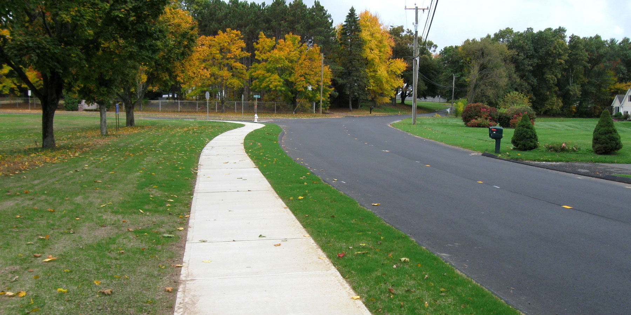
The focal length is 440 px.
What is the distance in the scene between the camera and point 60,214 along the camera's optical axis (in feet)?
23.5

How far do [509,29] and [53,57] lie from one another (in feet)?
252

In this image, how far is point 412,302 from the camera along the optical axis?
13.9 ft

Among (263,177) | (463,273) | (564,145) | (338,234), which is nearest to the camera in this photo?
(463,273)

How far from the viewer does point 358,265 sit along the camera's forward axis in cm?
517

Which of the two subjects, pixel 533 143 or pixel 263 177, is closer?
pixel 263 177

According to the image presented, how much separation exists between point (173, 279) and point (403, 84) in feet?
251

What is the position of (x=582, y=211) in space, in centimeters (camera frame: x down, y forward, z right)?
(104, 845, 516)

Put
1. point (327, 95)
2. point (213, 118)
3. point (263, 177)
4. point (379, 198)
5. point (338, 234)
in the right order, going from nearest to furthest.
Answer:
point (338, 234), point (379, 198), point (263, 177), point (213, 118), point (327, 95)

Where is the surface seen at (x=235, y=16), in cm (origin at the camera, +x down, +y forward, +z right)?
(-1923, 5941, -1084)

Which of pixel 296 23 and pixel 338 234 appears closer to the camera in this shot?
pixel 338 234

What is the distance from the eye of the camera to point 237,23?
58938mm

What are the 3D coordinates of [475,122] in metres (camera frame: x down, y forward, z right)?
(-3.01, 37.34, 13.68)

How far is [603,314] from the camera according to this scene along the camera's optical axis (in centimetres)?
421

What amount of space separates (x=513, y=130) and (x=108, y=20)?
29270 millimetres

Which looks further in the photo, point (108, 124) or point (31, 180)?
point (108, 124)

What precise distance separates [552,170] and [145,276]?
520 inches

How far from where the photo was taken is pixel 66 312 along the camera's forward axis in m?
3.91

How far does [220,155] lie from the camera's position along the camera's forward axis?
15328 millimetres

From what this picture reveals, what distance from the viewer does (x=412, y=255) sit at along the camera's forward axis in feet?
18.4

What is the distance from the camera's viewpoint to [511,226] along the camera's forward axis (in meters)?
7.29

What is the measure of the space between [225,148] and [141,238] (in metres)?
11.3

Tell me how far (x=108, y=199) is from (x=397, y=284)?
616 cm
